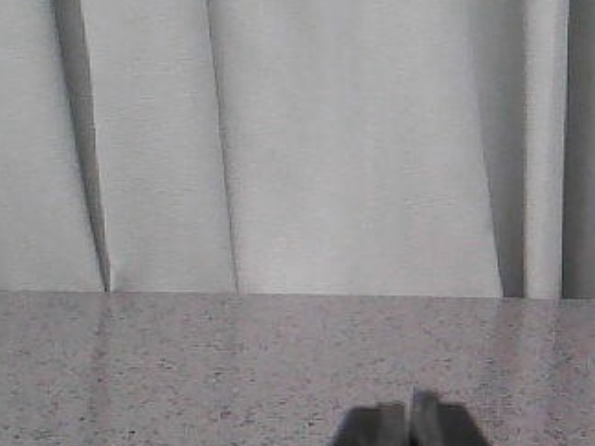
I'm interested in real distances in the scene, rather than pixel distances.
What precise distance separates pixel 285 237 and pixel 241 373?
0.17 metres

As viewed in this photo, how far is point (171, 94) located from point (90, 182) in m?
0.09

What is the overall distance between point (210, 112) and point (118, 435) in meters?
0.27

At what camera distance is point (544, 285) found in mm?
641

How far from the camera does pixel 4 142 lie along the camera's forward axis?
0.64 m

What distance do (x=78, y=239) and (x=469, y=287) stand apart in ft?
0.91

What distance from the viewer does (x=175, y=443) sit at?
0.41 meters

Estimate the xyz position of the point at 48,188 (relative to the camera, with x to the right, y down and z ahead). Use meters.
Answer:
(-0.168, -0.023, 0.643)

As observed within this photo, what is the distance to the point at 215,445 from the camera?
1.340 ft

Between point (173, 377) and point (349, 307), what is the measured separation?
0.518 feet

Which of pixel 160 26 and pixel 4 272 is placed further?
pixel 4 272

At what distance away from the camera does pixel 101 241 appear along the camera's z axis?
2.155ft

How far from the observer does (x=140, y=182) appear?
635mm

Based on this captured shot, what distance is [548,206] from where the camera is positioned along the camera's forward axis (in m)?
0.63

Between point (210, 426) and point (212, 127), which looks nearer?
point (210, 426)

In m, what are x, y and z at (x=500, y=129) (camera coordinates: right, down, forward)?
(0.143, -0.067, 0.628)

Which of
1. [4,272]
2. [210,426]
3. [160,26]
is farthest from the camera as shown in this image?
[4,272]

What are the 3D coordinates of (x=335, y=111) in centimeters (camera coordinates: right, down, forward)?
(2.6, -7.7, 62.7)

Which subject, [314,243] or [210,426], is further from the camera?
[314,243]

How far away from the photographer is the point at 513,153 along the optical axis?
63.3 cm

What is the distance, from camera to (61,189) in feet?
2.11

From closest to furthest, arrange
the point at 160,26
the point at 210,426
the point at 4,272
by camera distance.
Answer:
the point at 210,426, the point at 160,26, the point at 4,272

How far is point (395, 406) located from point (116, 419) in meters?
0.35
